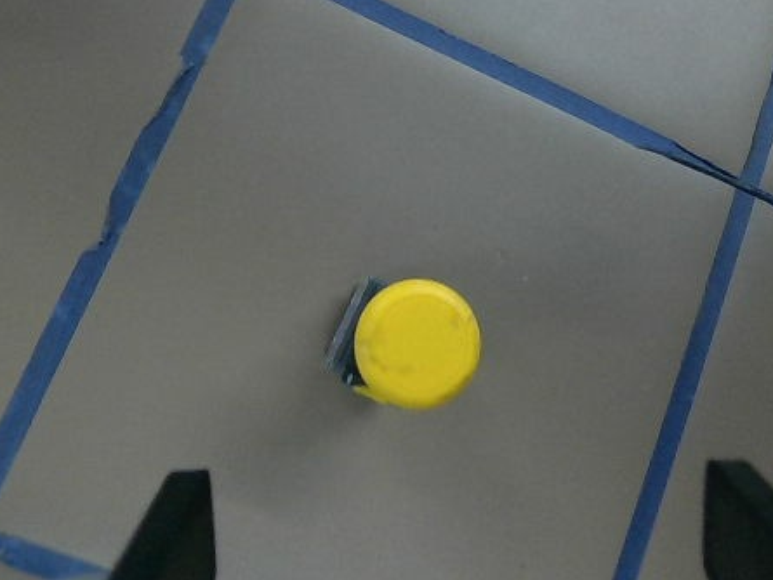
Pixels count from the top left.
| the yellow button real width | 1.5in |
